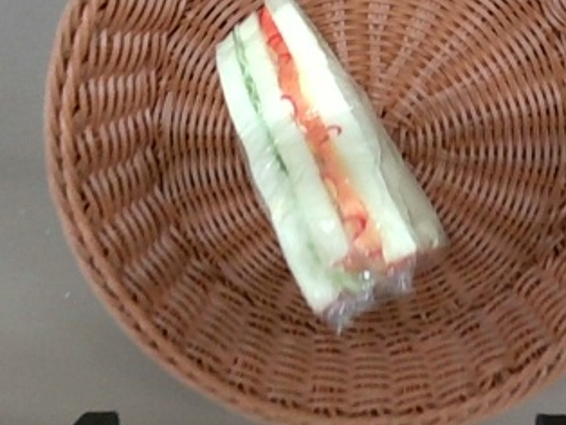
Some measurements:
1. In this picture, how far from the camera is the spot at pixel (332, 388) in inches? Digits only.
14.7
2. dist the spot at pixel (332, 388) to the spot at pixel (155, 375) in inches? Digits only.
4.5
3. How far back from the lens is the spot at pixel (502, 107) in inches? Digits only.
13.4
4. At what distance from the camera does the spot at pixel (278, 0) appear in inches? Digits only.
12.5
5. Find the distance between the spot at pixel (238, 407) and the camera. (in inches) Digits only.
14.4
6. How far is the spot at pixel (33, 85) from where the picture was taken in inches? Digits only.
15.4
